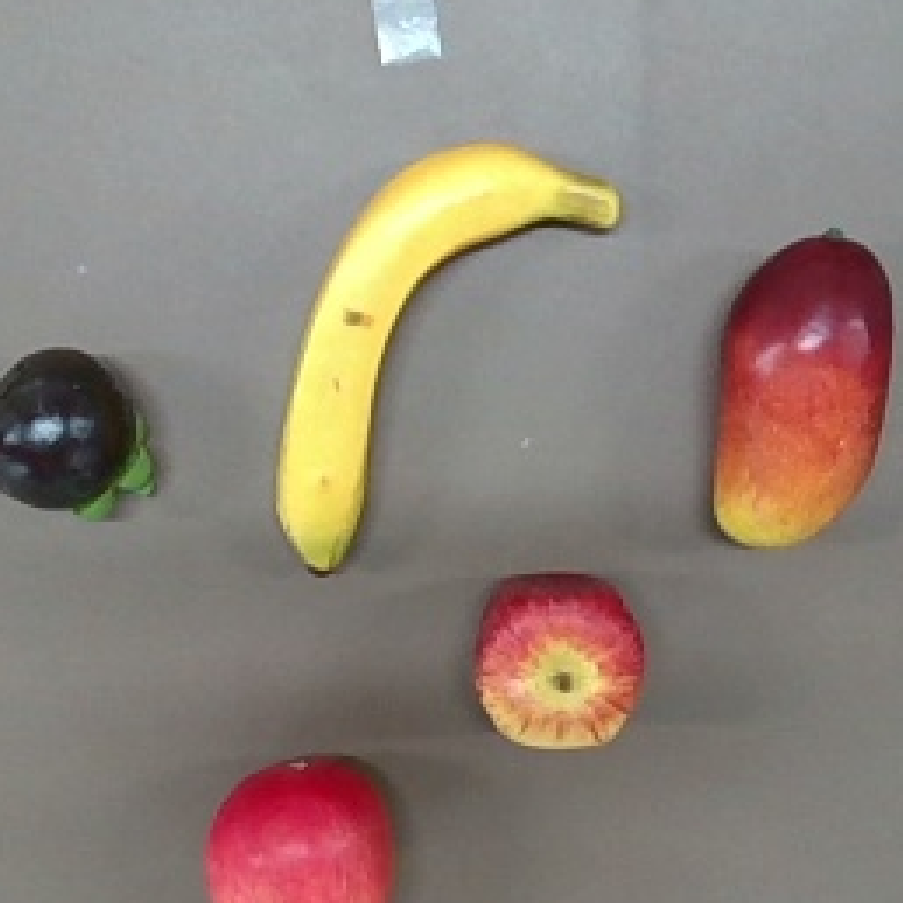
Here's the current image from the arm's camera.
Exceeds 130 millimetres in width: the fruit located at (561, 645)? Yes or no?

No.

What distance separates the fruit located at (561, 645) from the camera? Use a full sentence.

Looking through the camera, the fruit located at (561, 645) is about 50.9 centimetres away.

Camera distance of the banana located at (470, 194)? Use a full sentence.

Measured from the camera, the banana located at (470, 194) is 50.8 centimetres away.

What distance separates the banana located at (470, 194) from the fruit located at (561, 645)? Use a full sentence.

The 3D distance between the banana located at (470, 194) and the fruit located at (561, 645) comes to 17.2 centimetres.

